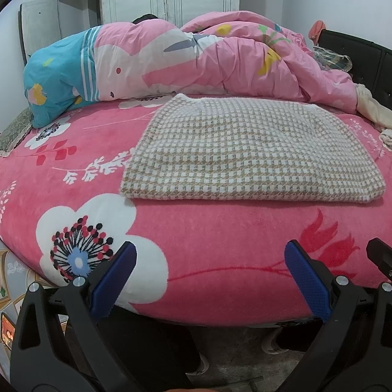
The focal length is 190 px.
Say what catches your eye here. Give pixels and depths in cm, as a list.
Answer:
- pink floral bed (209, 241): 21.6 cm

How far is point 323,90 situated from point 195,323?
2.184 ft

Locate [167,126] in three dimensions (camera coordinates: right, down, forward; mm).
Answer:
(-54, -127, 322)

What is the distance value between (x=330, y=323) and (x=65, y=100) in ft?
2.78

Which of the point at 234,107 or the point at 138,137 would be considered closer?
the point at 234,107

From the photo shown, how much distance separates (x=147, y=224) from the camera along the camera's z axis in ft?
0.77

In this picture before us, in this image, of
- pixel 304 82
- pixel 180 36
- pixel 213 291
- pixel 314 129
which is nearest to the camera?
pixel 213 291

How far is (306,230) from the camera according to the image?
0.694 feet

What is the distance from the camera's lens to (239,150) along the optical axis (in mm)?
261

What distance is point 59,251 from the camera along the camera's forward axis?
21.5 cm

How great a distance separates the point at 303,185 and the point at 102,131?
1.503ft

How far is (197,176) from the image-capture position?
0.26 metres

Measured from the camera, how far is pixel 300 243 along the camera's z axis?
0.20 metres

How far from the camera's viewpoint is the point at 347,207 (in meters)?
0.22

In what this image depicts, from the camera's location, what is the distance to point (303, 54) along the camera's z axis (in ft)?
1.31

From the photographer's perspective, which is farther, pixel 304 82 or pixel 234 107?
pixel 304 82

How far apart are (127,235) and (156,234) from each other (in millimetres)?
41

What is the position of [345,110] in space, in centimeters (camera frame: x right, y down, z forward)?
(52.7, -30.5, 45.4)
